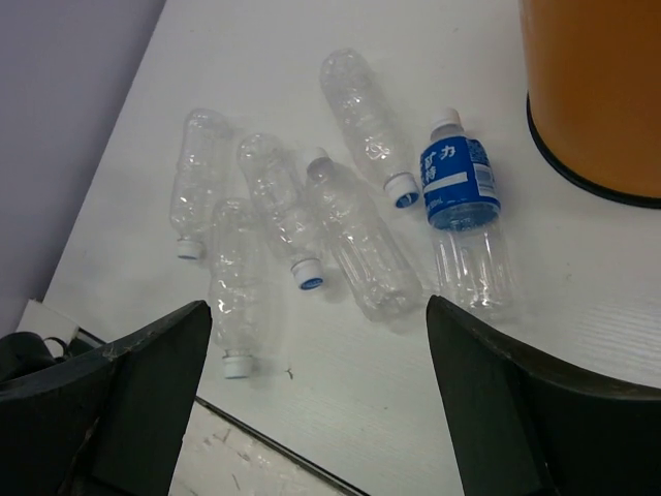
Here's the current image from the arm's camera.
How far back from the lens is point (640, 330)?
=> 0.311 metres.
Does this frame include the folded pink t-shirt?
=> No.
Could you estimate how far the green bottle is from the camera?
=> Not in view.
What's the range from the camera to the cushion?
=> Cushion not found.
